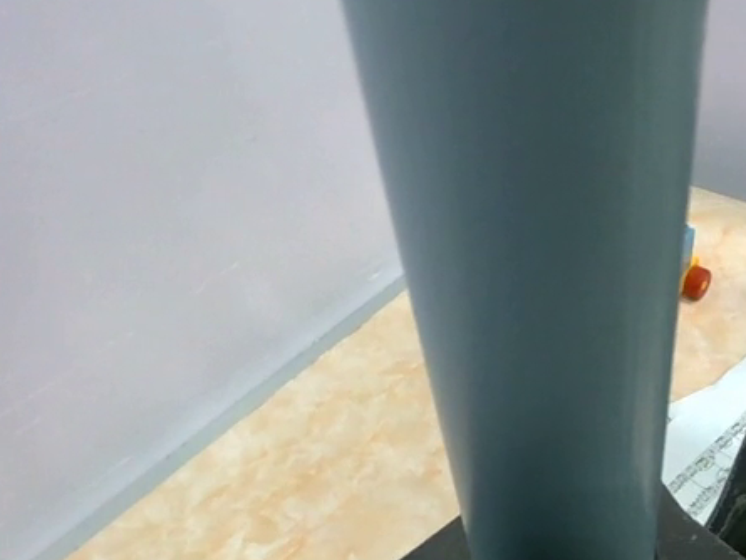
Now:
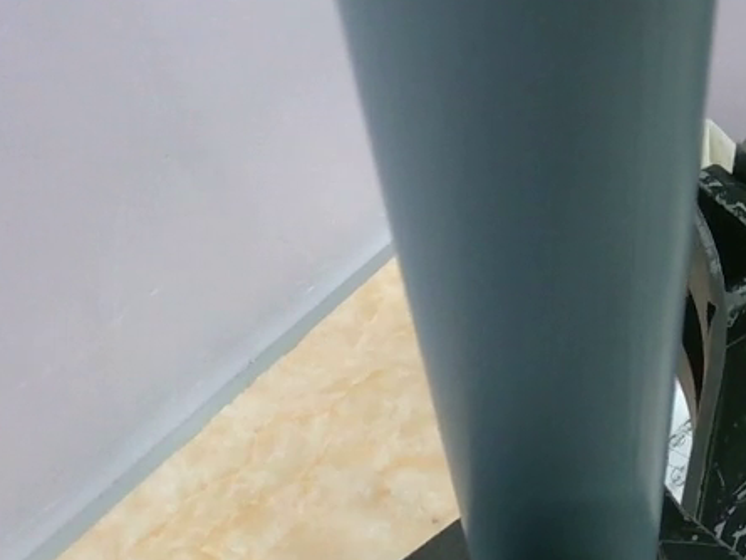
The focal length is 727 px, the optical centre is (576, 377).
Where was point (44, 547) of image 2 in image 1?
[116, 499]
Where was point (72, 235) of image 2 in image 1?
[165, 207]
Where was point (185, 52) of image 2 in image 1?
[279, 42]
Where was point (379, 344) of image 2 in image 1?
hidden
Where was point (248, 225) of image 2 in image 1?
[323, 209]
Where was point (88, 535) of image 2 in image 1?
[156, 491]
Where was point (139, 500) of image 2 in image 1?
[205, 462]
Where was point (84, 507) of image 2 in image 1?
[154, 465]
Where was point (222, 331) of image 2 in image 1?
[291, 309]
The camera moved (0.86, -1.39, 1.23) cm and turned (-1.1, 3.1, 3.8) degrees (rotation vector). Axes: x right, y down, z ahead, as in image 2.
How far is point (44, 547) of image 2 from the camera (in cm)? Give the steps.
Match in image 1: (116, 499)
Lens distortion: too large to triangulate
Depth ≈ 47.4 cm
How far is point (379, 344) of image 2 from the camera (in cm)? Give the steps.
Match in image 1: hidden, so can't triangulate
Depth ≈ 59.4 cm
